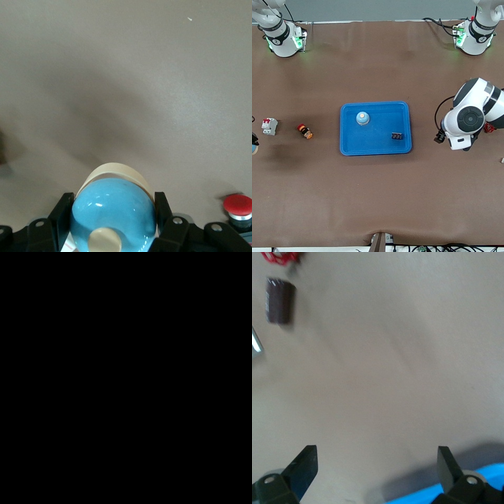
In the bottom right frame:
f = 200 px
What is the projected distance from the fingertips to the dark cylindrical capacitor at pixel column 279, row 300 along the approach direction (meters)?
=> approximately 0.138 meters
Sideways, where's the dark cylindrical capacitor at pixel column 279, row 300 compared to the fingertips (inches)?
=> left 5.8 inches
